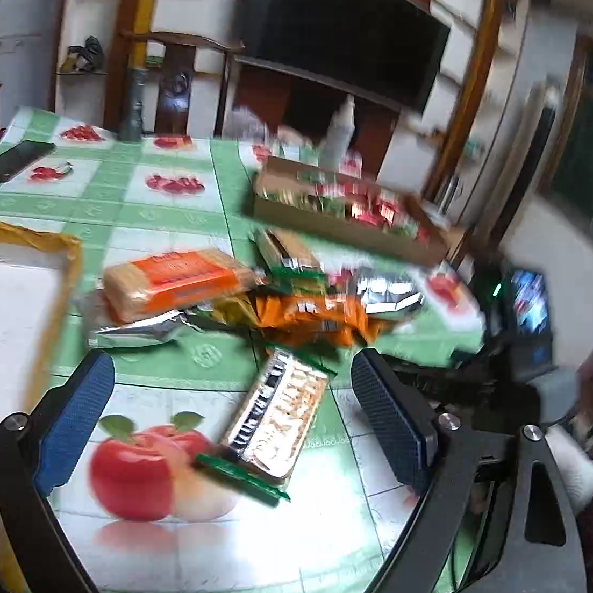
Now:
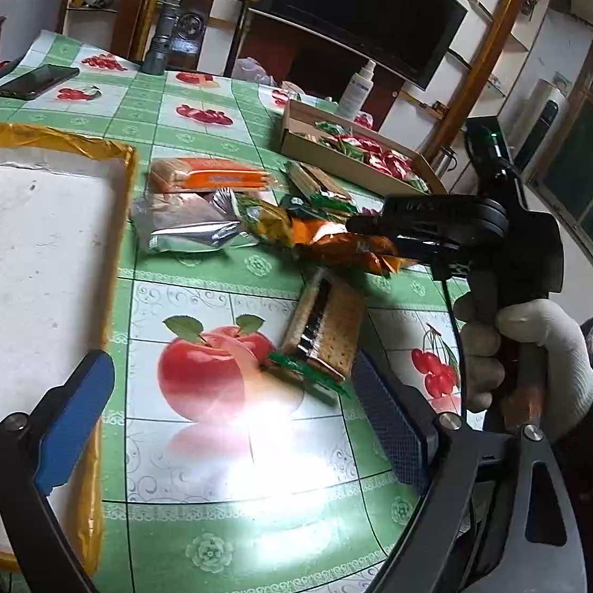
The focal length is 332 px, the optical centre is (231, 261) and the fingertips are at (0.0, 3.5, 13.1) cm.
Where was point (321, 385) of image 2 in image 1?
[256, 485]
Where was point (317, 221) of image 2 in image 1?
[282, 296]
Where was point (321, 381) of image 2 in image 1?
[256, 482]
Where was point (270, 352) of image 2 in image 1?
[202, 453]
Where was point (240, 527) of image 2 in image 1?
out of view
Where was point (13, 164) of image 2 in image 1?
out of view
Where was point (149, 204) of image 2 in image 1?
[90, 299]
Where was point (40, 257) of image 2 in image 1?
out of view
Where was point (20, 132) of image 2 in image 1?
out of view
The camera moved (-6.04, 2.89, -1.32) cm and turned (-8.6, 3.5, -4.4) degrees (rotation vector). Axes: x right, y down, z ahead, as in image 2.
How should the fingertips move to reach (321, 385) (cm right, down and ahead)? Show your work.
Same point in image 1: (256, 485)
Lens distortion: large, but it has little effect on this depth
Corrected for the turn = (256, 485) rotated by (8.6, -3.5, 4.4) degrees = (220, 419)
Parallax in x = 220 - 321 = -101 px
Pixels from centre = 220 - 231 = -11 px
Depth = (focal length × move right - pixels from centre × move ahead) / parallax = (332 × (-6.04) - (-11) × (-1.32)) / (-101) = (-2005.28 - 14.52) / (-101) = -2019.8 / (-101) = 20.0 cm
Right of the camera ≈ 5.9 cm
Down from the camera ≈ 8.0 cm
From the fingertips = (right, down, depth) - fingertips = (5.9, 8.0, 20.0) - (0.0, 3.5, 13.1) = (5.9, 4.5, 6.9) cm
Between the fingers? no
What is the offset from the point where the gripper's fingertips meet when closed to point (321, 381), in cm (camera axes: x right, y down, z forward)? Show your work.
Same point in image 1: (256, 482)
Lens distortion: large, but it has little effect on this depth
Corrected for the turn = (256, 482) rotated by (8.6, -3.5, 4.4) degrees = (221, 416)
Parallax in x = 221 - 321 = -100 px
Pixels from centre = 221 - 231 = -10 px
Depth = (focal length × move right - pixels from centre × move ahead) / parallax = (332 × (-6.04) - (-10) × (-1.32)) / (-100) = (-2005.28 - 13.2) / (-100) = -2018.48 / (-100) = 20.2 cm
Right of the camera ≈ 5.9 cm
Down from the camera ≈ 7.9 cm
From the fingertips = (right, down, depth) - fingertips = (5.9, 7.9, 20.2) - (0.0, 3.5, 13.1) = (5.9, 4.4, 7.1) cm
Between the fingers? no
